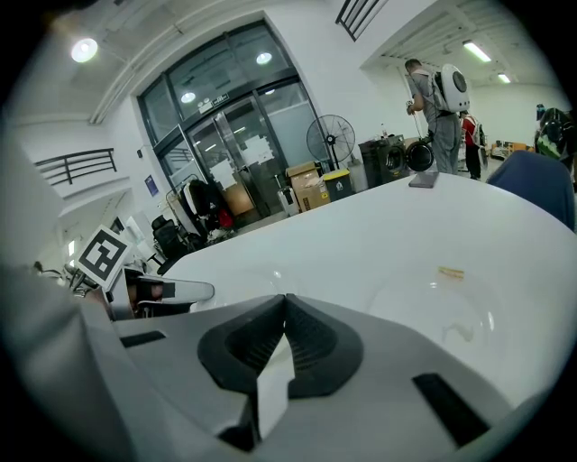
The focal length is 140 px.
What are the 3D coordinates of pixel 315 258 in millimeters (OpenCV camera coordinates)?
(52, 55, 244)

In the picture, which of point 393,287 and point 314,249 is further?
point 314,249

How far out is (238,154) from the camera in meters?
2.437

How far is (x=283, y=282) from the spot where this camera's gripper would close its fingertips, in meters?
0.122

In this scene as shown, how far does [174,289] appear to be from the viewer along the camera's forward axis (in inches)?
5.45

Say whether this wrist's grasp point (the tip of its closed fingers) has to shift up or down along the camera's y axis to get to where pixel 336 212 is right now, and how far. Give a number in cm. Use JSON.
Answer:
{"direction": "up", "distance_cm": 9.9}

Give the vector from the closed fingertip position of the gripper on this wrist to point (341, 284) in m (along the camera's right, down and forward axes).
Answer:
(0.081, 0.025, 0.068)

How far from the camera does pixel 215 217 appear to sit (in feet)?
8.320

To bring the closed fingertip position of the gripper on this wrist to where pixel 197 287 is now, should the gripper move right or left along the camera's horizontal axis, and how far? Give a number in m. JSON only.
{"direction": "left", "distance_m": 0.121}

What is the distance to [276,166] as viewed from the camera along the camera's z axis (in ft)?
8.461

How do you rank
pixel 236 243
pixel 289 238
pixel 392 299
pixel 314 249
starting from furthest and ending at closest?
pixel 236 243 > pixel 289 238 > pixel 314 249 > pixel 392 299

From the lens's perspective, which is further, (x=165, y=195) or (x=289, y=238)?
(x=165, y=195)

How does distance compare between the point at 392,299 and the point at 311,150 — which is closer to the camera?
the point at 392,299

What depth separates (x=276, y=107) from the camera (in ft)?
6.897

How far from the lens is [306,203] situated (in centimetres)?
207.1

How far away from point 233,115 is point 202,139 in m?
0.800

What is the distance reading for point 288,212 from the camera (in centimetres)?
220.5

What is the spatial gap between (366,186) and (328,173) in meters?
0.902

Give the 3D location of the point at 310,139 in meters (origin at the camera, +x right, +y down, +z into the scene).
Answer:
(0.449, -1.762, 2.384)

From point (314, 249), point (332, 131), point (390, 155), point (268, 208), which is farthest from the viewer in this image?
point (268, 208)

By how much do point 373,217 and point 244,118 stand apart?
2.985m

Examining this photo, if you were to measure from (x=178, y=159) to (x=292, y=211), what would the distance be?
9.349 ft

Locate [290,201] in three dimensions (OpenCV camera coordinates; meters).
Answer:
(0.047, -0.431, 2.133)

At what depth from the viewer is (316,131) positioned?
91.09 inches

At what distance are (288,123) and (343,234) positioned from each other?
9.329ft

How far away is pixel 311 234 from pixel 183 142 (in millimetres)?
3523

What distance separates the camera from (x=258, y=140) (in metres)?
2.341
